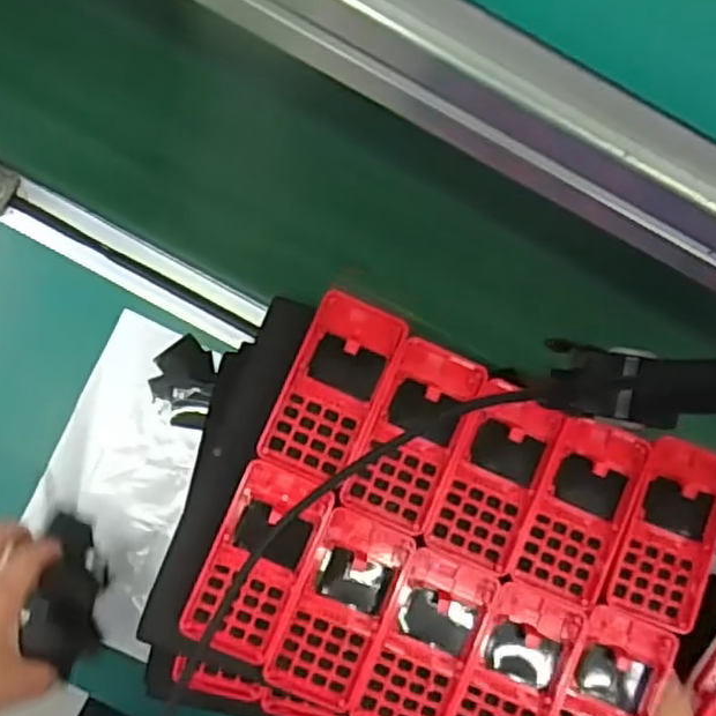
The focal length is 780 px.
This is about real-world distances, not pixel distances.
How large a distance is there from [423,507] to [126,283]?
316mm

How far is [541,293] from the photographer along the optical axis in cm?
70.1

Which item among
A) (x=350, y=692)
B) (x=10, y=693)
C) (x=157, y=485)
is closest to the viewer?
(x=10, y=693)

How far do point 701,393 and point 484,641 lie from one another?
0.998ft

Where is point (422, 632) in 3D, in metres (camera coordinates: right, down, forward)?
(0.043, 0.183, 0.516)

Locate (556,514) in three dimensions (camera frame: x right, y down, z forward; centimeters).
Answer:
(13.6, 10.8, 54.0)

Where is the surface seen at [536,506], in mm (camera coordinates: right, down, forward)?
(121, 101, 533)

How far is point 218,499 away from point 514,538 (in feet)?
0.663

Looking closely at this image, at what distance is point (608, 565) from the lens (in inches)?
20.88

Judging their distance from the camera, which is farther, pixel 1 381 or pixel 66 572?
pixel 1 381

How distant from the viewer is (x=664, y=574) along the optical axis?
54.3 cm

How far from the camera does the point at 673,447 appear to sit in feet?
1.853

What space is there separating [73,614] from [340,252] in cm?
36.7

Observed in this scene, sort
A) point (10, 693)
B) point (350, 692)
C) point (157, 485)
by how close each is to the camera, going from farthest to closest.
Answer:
point (157, 485) > point (350, 692) > point (10, 693)

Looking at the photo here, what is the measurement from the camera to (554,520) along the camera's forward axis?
0.540 metres

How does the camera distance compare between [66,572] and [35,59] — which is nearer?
[66,572]

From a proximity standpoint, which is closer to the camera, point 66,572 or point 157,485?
point 66,572

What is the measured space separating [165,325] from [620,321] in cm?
38.2

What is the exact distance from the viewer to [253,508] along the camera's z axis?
51.5 centimetres

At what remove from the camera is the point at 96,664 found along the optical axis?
1.775 ft

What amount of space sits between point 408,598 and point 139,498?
24.7 centimetres

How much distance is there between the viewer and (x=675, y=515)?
567 millimetres

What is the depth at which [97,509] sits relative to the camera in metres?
0.621
